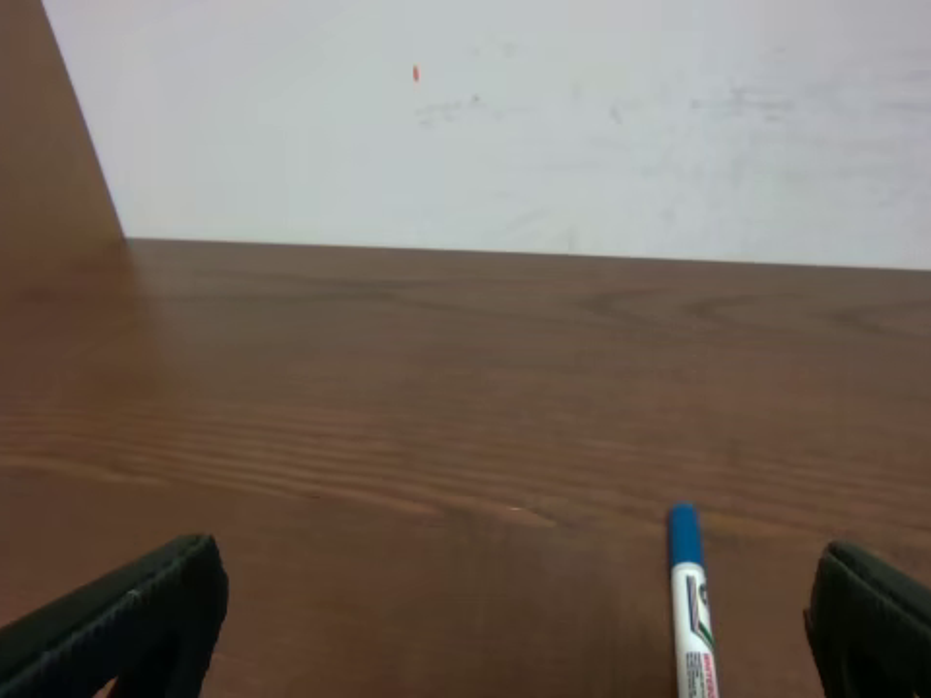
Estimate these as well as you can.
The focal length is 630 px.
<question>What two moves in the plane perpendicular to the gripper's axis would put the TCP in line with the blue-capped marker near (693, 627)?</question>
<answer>7.4 centimeters to the right, 13.8 centimeters down</answer>
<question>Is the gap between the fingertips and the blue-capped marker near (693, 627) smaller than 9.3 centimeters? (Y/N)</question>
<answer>N</answer>
